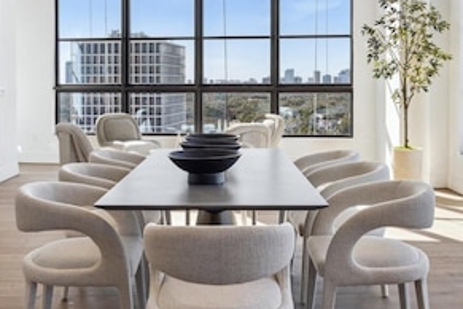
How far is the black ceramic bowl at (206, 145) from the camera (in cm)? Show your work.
Edges: (179, 144), (240, 146)
Physical size: about 39.2 cm
Size in pixels = sqrt((240 - 179)^2 + (146 - 144)^2) = 61 px
Focal length: about 600 px
Distance = focal length * physical size / size in pixels = 600 * 39.2 / 61 = 385.6 cm
